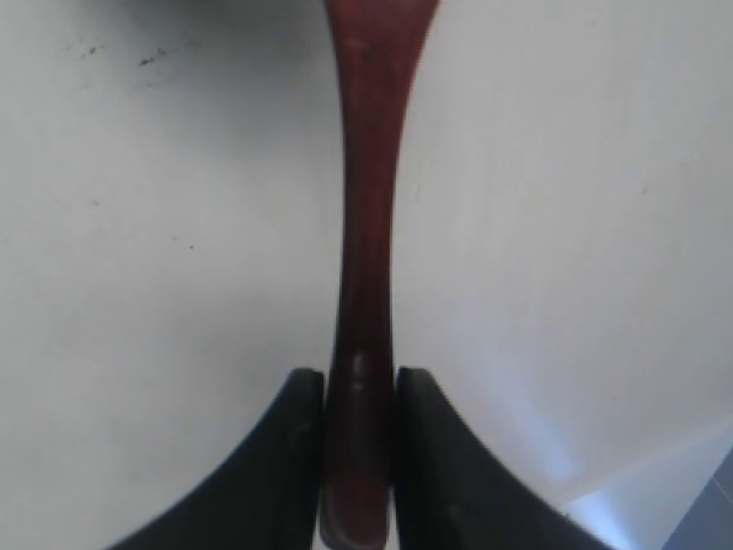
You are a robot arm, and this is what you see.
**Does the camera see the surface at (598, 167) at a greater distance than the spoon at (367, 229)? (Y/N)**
Y

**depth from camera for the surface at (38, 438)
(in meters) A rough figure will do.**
0.27 metres

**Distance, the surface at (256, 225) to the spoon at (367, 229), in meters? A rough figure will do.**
0.14 metres

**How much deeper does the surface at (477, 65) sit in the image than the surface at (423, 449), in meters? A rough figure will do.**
0.13 metres

